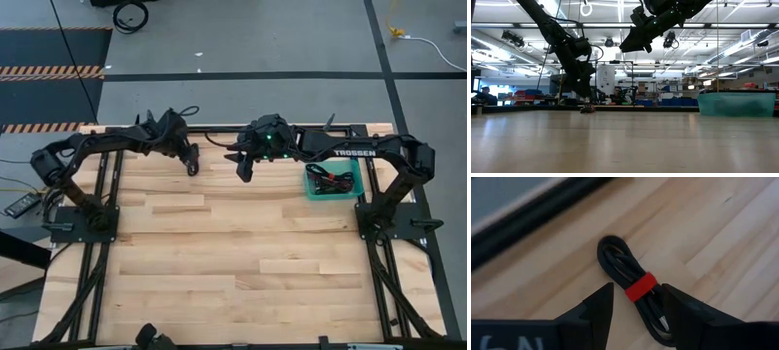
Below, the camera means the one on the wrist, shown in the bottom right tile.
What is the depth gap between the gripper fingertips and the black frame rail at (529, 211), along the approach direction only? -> 6.0 cm.
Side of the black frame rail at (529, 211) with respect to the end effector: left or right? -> Left.
